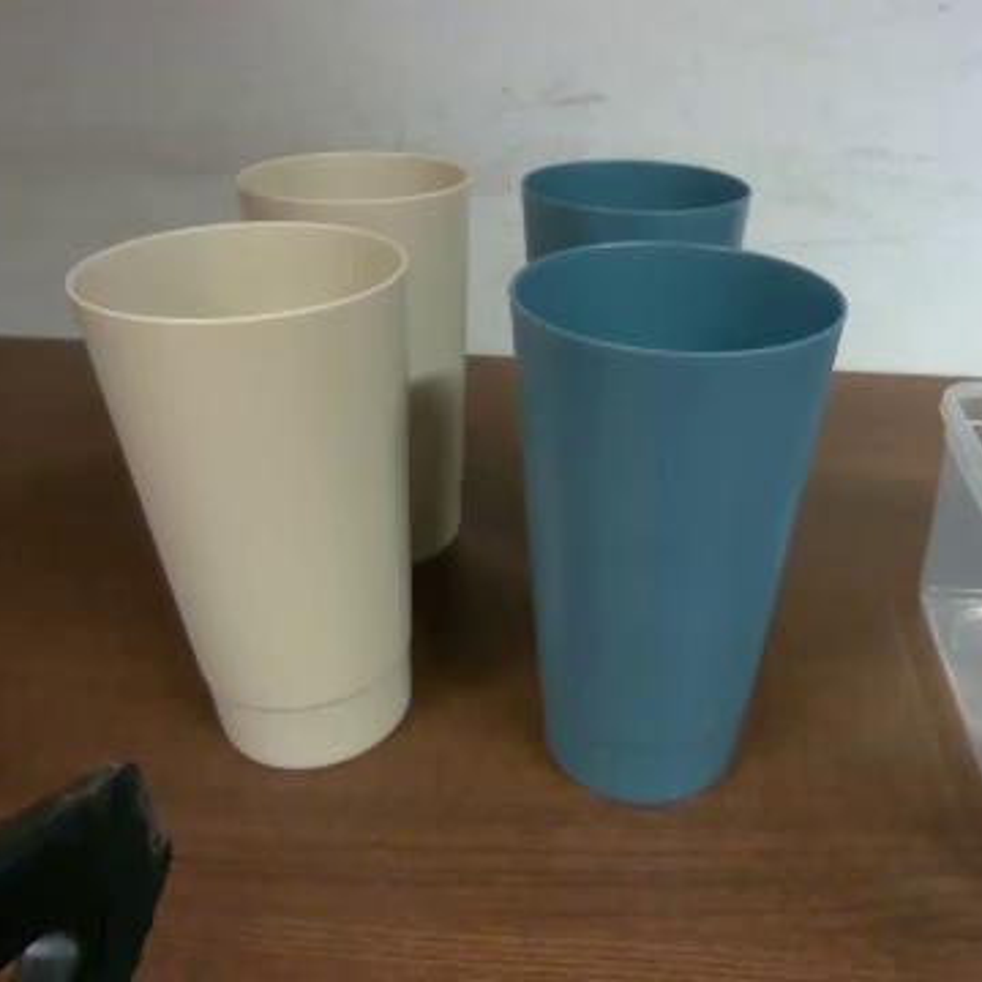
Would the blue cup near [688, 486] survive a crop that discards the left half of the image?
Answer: yes
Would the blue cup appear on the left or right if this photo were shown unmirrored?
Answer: right
